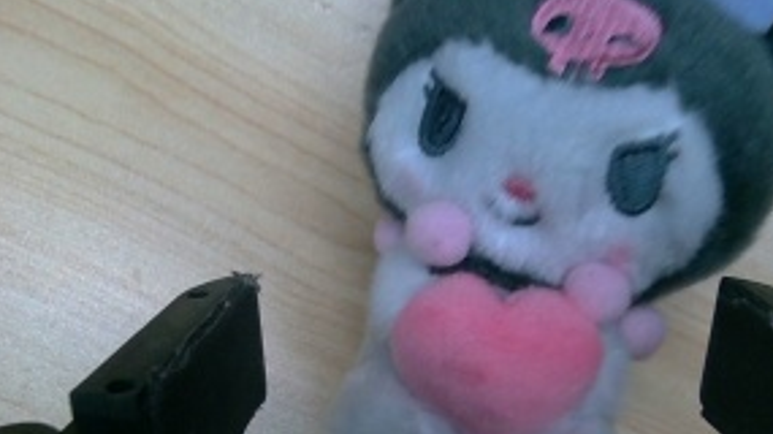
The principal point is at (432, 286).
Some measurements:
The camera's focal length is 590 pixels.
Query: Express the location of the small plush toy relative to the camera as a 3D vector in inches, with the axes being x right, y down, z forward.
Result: (0.9, -1.1, 3.3)
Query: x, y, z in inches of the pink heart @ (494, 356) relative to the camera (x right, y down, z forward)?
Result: (0.3, 0.4, 3.3)
